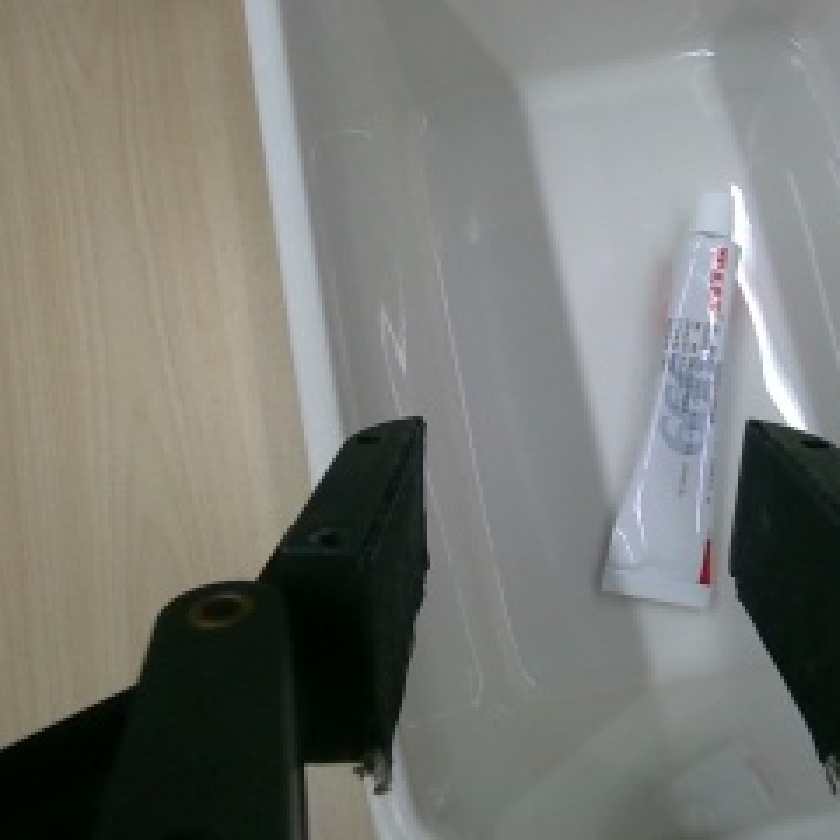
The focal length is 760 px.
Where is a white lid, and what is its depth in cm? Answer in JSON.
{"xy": [715, 201], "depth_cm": 26.8}
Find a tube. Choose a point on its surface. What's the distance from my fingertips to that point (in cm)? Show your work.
Where the fingertips would meet: pixel (566, 464), depth ≈ 11.2 cm
Tube: pixel (659, 565), depth ≈ 24.4 cm
Ahead = object depth − fingertip depth = 24.4 − 11.2 = 13.2 cm
Right of the fingertips ≈ 4.0 cm
Down from the fingertips ≈ 4.0 cm
Total distance = √(ahead² + right² + down²) = √(13.2² + 4.0² + 4.0²) = 14.4 cm
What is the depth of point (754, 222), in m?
0.268
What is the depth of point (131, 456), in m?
0.272
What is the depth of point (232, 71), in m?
0.297
